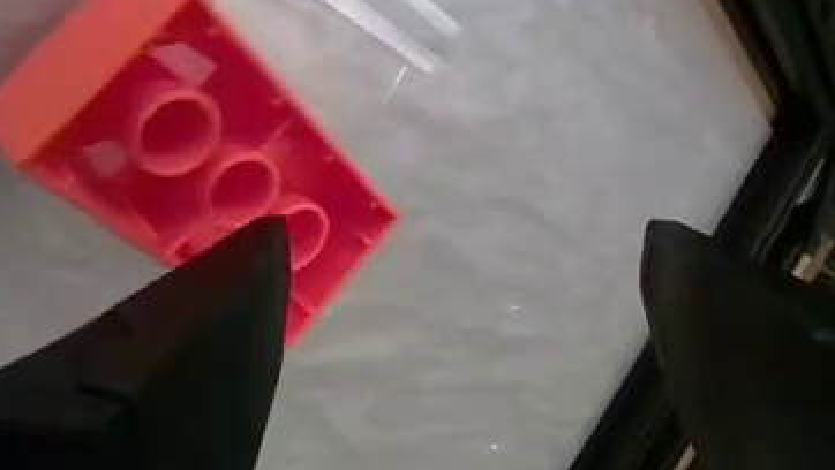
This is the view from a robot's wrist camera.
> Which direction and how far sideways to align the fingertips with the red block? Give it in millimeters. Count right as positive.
-44
